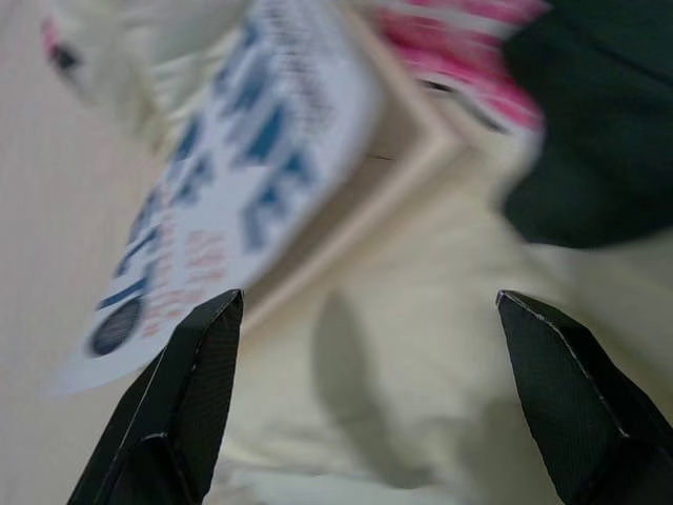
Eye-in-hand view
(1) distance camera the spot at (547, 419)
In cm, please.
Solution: Around 8.6 cm.
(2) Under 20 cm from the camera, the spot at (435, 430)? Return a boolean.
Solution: true
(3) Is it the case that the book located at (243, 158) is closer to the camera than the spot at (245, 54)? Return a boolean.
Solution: true
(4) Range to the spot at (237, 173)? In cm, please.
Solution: I'd say 16.1 cm.
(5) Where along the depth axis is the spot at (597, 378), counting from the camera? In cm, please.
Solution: About 7.4 cm.
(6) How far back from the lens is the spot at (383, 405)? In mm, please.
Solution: It's 121 mm away.
